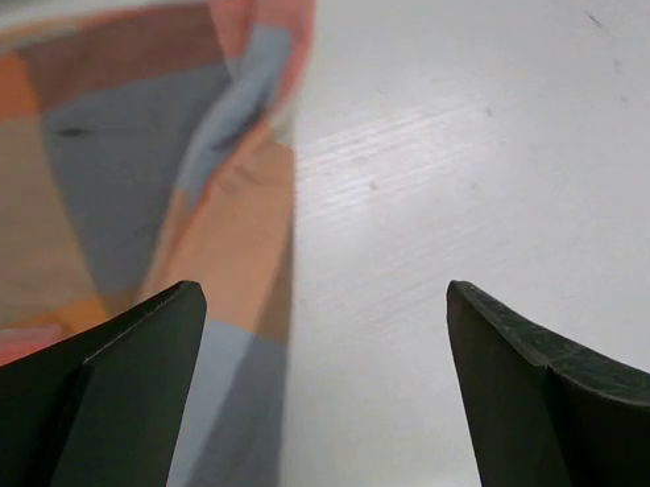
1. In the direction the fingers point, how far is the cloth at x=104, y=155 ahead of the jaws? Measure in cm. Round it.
12
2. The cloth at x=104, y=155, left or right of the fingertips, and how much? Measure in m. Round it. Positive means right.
-0.12
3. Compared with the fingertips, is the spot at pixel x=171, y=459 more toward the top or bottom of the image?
bottom
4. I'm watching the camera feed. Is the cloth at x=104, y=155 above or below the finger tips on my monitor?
above
